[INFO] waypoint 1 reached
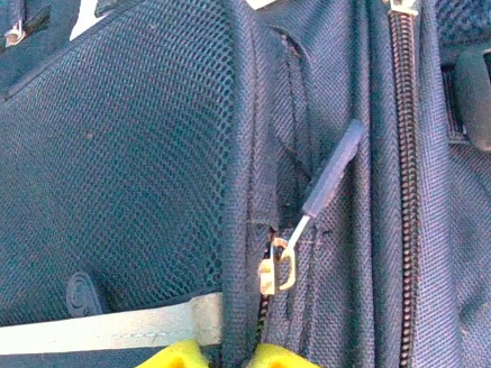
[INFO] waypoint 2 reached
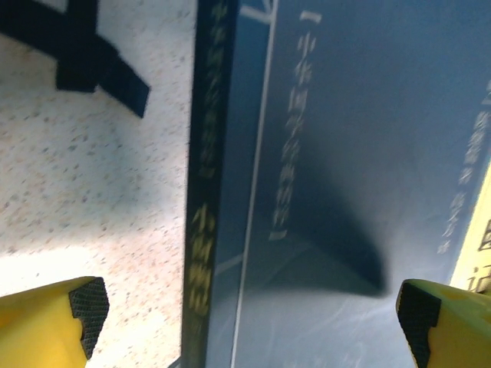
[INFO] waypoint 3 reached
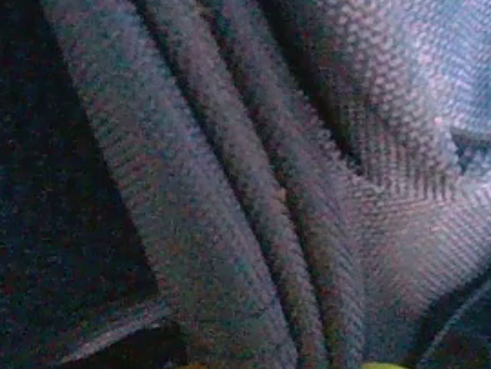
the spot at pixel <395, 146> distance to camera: 8.2 centimeters.
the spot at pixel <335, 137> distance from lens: 8.1 centimeters.
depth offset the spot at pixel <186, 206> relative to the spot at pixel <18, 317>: -3.1 centimeters.
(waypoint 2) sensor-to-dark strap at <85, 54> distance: 16.2 centimeters.
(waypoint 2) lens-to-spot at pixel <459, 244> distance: 10.0 centimeters.
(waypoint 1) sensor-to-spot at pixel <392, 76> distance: 11.4 centimeters.
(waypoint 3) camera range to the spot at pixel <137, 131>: 6.9 centimeters.
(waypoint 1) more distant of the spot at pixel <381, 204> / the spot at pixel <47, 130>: The spot at pixel <47, 130>.
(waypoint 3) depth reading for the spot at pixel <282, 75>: 7.4 centimeters.
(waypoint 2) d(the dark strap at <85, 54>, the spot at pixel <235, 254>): 15.5 centimeters.
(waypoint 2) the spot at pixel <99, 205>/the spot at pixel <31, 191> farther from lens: The spot at pixel <99, 205>.
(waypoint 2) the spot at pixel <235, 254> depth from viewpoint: 6.5 centimeters.
